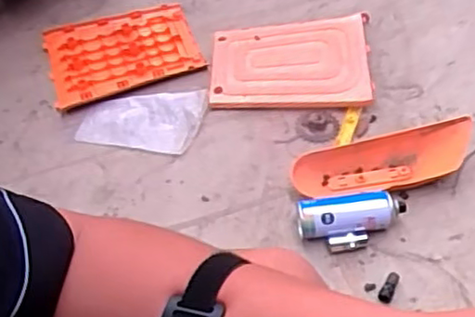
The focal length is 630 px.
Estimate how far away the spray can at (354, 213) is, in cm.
108.1
